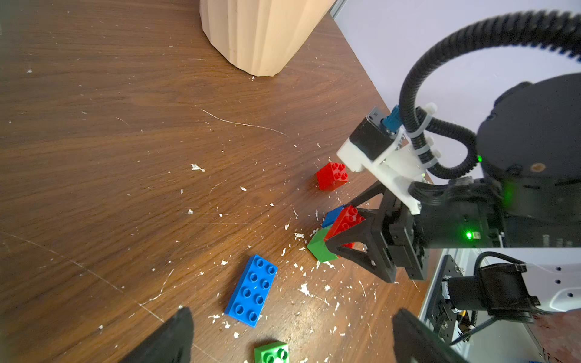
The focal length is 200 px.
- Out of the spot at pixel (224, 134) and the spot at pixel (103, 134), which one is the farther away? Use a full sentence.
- Between the spot at pixel (224, 134) and the spot at pixel (103, 134), the one lying at greater depth is the spot at pixel (224, 134).
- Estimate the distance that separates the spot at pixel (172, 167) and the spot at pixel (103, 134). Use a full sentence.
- The direct distance between the spot at pixel (172, 167) and the spot at pixel (103, 134) works out to 6.8 centimeters.
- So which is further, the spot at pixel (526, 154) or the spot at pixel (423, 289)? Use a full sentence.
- Between the spot at pixel (526, 154) and the spot at pixel (423, 289), the object deeper in the scene is the spot at pixel (423, 289).
